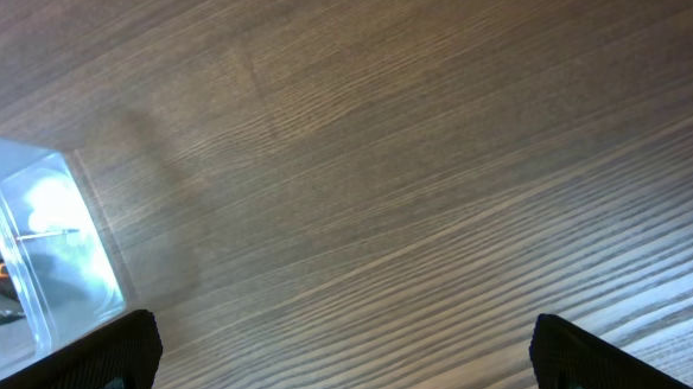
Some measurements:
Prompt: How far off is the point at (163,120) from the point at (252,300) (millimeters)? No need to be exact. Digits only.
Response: 176

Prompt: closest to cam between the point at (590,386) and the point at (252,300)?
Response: point at (590,386)

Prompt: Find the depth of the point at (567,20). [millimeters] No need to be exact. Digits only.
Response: 300

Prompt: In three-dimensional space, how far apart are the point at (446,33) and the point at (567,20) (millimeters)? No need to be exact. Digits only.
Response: 94

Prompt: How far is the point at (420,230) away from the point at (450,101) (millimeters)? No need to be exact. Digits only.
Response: 107

